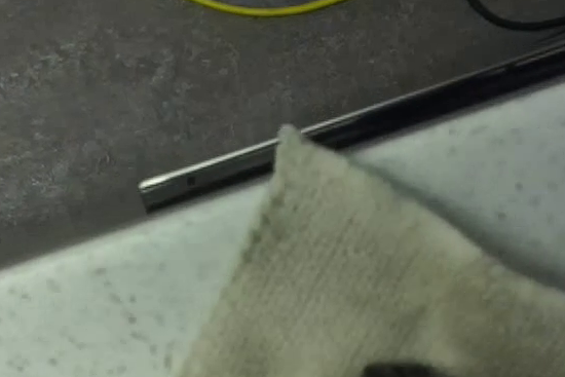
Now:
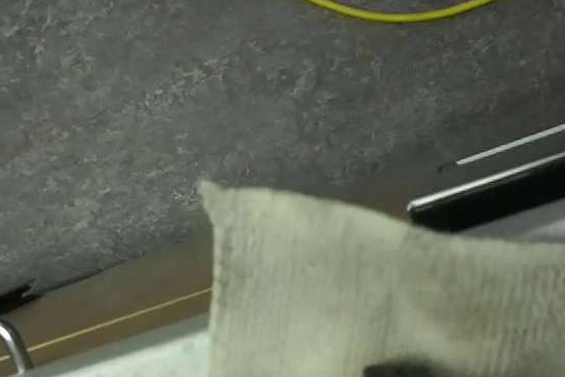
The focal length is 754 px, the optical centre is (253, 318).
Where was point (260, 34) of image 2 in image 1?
[118, 20]
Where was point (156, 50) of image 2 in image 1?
[11, 32]
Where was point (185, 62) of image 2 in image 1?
[41, 45]
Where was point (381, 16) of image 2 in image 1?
[238, 9]
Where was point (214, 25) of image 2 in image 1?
[70, 8]
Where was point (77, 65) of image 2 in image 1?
out of view
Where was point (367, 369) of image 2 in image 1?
moved
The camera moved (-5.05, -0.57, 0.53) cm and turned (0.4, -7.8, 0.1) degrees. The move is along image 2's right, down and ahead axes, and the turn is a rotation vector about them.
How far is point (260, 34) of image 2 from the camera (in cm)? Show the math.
Match in image 1: (118, 20)
Lens distortion: small
With the camera's turn undone = (118, 20) rotated by (-0.4, 7.8, -0.1) degrees = (222, 31)
Parallax in x = 222 − 260 = -38 px
Pixels from centre = 222 − 253 = -31 px
Depth = (focal length × move right − pixels from centre × move ahead) ÷ parallax = (754 × (-5.05) − (-31) × 0.53) ÷ (-38) = (-3807.7 − (-16.43)) ÷ (-38) = -3791.27 ÷ (-38) = 99.8 cm
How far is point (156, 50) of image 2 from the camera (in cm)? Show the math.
Match in image 1: (11, 32)
Lens distortion: small
With the camera's turn undone = (11, 32) rotated by (-0.4, 7.8, -0.1) degrees = (120, 48)
Parallax in x = 120 − 156 = -36 px
Pixels from centre = 120 − 253 = -133 px
Depth = (focal length × move right − pixels from centre × move ahead) ÷ parallax = (754 × (-5.05) − (-133) × 0.53) ÷ (-36) = (-3807.7 − (-70.49)) ÷ (-36) = -3737.21 ÷ (-36) = 103.8 cm
